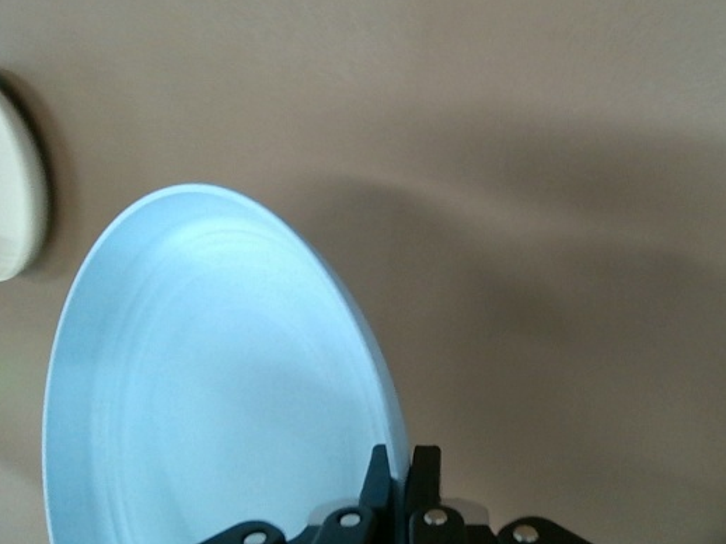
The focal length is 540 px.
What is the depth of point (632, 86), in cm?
24.8
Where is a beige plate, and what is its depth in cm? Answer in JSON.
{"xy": [11, 192], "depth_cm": 47.4}
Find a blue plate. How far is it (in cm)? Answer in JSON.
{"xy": [216, 389], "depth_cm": 23.1}
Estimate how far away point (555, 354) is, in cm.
29.4
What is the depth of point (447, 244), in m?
0.31
